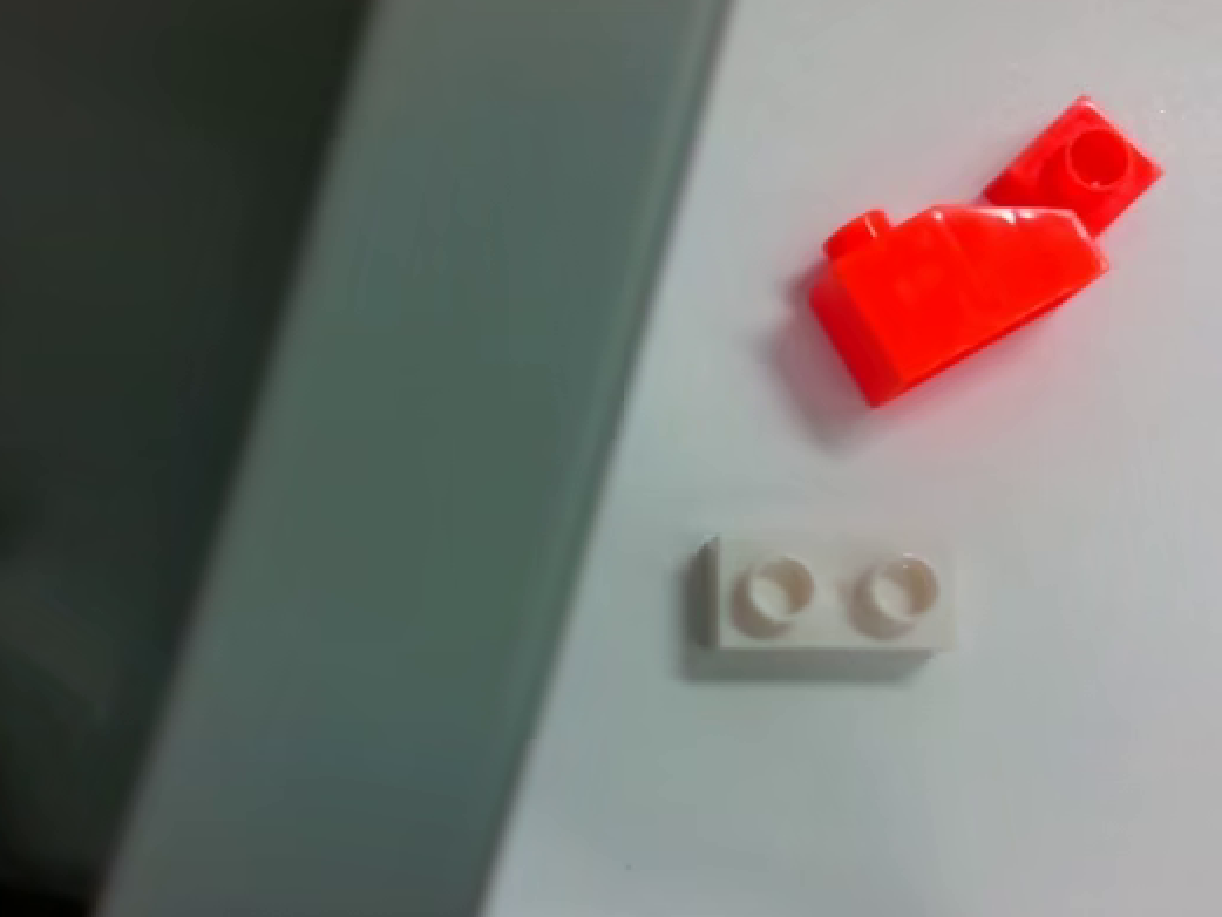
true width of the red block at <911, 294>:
1.9 centimetres.
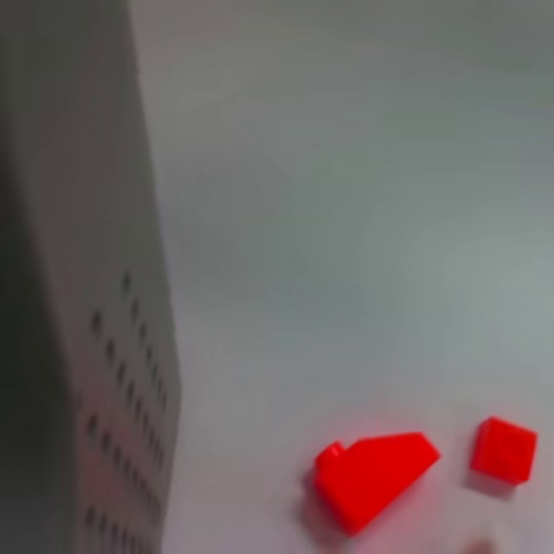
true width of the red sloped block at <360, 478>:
1.9 centimetres.
